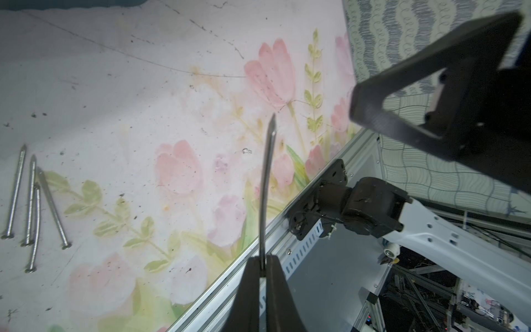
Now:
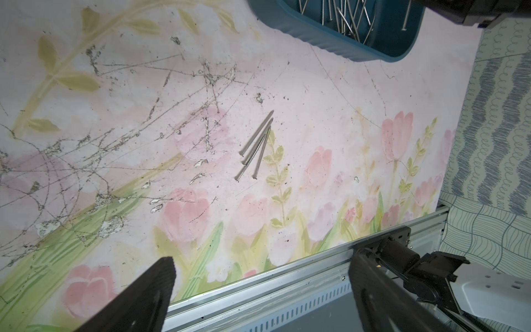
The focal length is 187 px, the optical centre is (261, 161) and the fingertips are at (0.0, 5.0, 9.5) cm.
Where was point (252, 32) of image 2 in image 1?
out of view
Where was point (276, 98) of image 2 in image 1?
[16, 124]
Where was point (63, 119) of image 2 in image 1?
out of view
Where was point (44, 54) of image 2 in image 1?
out of view
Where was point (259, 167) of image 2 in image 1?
[65, 229]
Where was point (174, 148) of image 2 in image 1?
out of view
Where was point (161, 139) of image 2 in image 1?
out of view
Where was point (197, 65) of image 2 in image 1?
out of view
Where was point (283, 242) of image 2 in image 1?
[184, 275]
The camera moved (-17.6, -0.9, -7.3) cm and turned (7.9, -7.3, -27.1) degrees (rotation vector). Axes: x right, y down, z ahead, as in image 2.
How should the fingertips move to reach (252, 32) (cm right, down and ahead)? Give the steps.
Same point in image 1: out of view, so can't triangulate
Depth by eye: about 23.0 cm
Right of the camera: about -1.1 cm
Down from the camera: about -14.9 cm
Offset = (right, down, depth) - fingertips = (-1.1, -14.9, 23.0) - (0.0, 5.0, 9.5) = (-1.1, -19.9, 13.5) cm
Would closing now pinch that exact spot? no
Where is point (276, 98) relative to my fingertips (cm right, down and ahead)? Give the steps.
Same point in image 1: (16, 124)
Lens distortion: small
Without the rotation = (16, 124) rotated by (-7.9, 7.3, 27.1) degrees = (110, 69)
Parallax in x = 110 - 276 = -166 px
Pixels from centre = 110 - 261 = -151 px
Depth = (focal length * move right - pixels from centre * move ahead) / parallax = (187 * (-17.6) - (-151) * (-7.3)) / (-166) = (-3291.2 - 1102.3) / (-166) = -4393.5 / (-166) = 26.5 cm
Right of the camera: about 2.1 cm
Down from the camera: about -8.4 cm
Offset = (right, down, depth) - fingertips = (2.1, -8.4, 26.5) - (0.0, 5.0, 9.5) = (2.1, -13.4, 17.0) cm
Would closing now pinch that exact spot? no
